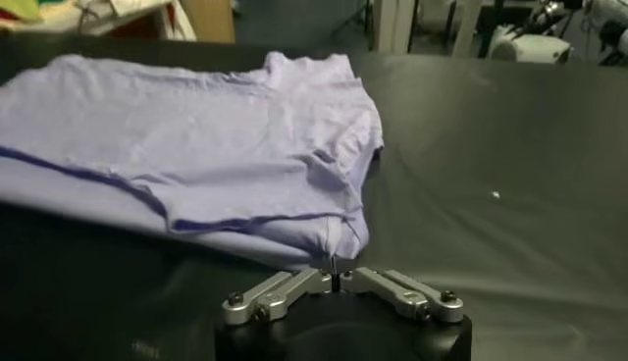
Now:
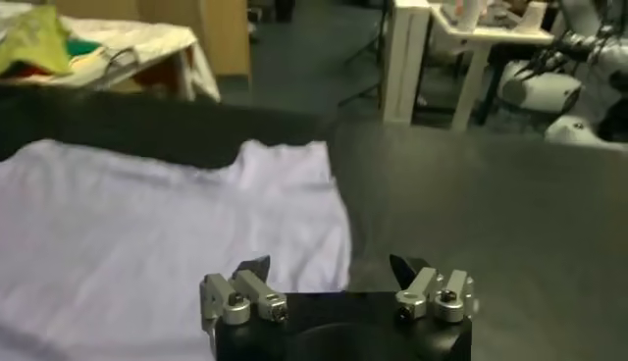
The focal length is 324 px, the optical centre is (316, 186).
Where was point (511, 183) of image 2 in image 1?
[519, 98]
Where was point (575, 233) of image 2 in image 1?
[589, 136]
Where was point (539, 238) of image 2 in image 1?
[553, 141]
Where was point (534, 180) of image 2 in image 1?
[542, 95]
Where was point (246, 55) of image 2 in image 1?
[230, 25]
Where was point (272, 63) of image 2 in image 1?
[257, 35]
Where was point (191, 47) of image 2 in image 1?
[172, 4]
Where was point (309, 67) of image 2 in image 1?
[295, 38]
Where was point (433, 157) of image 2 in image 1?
[436, 79]
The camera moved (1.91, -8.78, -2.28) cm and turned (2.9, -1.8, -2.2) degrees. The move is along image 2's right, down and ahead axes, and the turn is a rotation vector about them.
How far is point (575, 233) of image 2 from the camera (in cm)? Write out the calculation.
Same point in image 1: (589, 136)
Lens distortion: small
Corrected for the turn = (589, 136) rotated by (-2.9, 1.8, 2.2) degrees = (607, 162)
Parallax in y = 162 - 233 = -71 px
Pixels from centre = 162 - 186 = -24 px
Depth = (focal length · move down - pixels from centre · move ahead) / parallax = (324 · (-8.78) - (-24) · (-2.28)) / (-71) = (-2844.72 - 54.72) / (-71) = -2899.44 / (-71) = 40.8 cm
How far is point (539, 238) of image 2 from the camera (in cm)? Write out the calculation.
Same point in image 1: (553, 141)
Lens distortion: small
Corrected for the turn = (553, 141) rotated by (-2.9, 1.8, 2.2) degrees = (569, 166)
Parallax in y = 166 - 238 = -72 px
Pixels from centre = 166 - 186 = -20 px
Depth = (focal length · move down - pixels from centre · move ahead) / parallax = (324 · (-8.78) - (-20) · (-2.28)) / (-72) = (-2844.72 - 45.6) / (-72) = -2890.32 / (-72) = 40.1 cm
